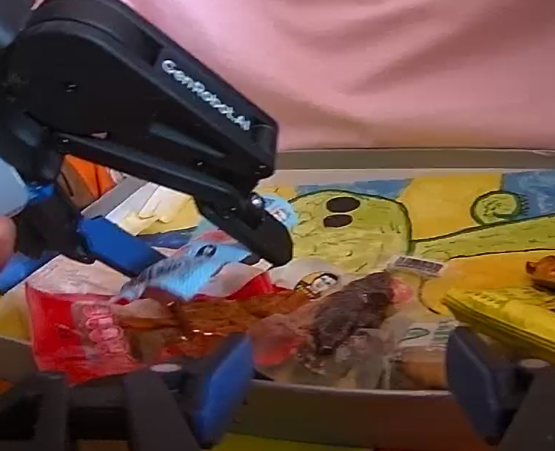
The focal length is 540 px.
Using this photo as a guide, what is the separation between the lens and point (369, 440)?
17.5 centimetres

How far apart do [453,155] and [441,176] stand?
0.058 feet

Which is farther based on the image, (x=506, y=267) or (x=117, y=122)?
(x=506, y=267)

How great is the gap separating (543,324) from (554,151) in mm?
246

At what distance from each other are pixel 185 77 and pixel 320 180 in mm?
279

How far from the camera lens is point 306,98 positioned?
400mm

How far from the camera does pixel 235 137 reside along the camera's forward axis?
149 millimetres

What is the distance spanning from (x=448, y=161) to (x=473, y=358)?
297 mm

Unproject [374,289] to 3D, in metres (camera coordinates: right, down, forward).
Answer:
(0.044, 0.030, 0.244)

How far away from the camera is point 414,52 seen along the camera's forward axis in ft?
1.229

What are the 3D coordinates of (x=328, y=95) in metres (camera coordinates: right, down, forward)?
(0.037, -0.098, 0.396)

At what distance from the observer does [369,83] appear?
388mm

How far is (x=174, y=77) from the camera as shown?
0.138 metres

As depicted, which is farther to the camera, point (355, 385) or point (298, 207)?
point (298, 207)

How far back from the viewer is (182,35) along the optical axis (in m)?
0.439

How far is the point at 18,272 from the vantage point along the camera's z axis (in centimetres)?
29.5

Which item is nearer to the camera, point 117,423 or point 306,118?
point 117,423

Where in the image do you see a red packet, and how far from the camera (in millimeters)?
(83,334), 192 millimeters
